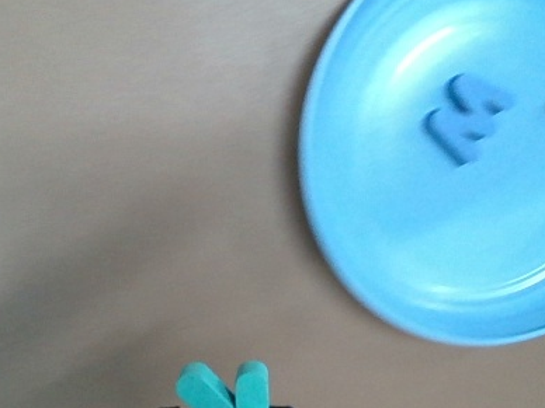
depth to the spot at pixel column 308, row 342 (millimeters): 282
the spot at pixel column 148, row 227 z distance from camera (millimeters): 259
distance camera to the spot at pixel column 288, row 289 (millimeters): 275
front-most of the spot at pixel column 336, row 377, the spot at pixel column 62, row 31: spot at pixel column 62, row 31
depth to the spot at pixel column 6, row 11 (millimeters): 235
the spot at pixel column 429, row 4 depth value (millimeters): 257
